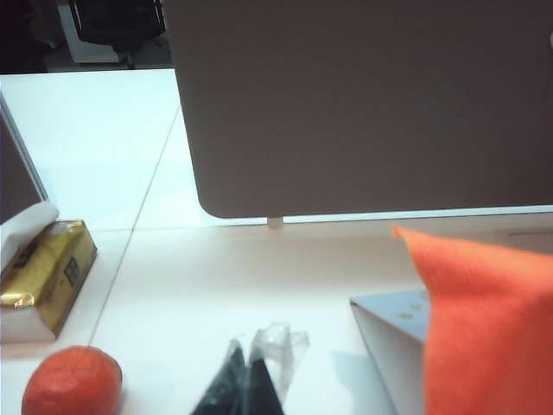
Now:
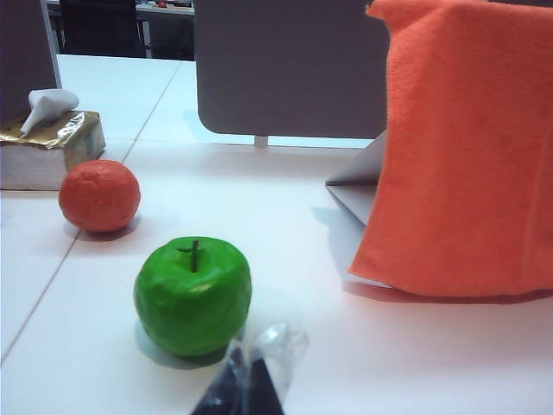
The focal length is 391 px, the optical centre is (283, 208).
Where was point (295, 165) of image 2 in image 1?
[315, 263]
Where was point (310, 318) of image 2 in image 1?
out of view
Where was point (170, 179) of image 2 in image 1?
[167, 306]
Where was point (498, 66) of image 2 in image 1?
out of view
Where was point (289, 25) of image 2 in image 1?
[298, 103]
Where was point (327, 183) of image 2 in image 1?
[353, 303]
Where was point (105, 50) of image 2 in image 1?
[123, 29]
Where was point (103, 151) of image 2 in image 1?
[94, 259]
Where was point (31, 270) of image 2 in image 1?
out of view
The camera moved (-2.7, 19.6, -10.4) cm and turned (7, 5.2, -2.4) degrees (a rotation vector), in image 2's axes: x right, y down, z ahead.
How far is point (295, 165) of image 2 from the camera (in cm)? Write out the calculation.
Same point in image 1: (315, 263)
Lens distortion: small
With the camera's turn undone = (315, 263) rotated by (-7, -5.2, 2.4) degrees = (276, 313)
Parallax in y = 313 - 165 = 148 px
Pixels from centre = 313 - 208 = 105 px
Depth = (focal length * move down - pixels from centre * move ahead) / parallax = (391 * 19.6 - 105 * (-10.4)) / 148 = (7663.6 - (-1092)) / 148 = 8755.6 / 148 = 59.2 cm
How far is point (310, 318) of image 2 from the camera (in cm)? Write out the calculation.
Same point in image 1: out of view, so can't triangulate
Depth by eye: about 32.0 cm
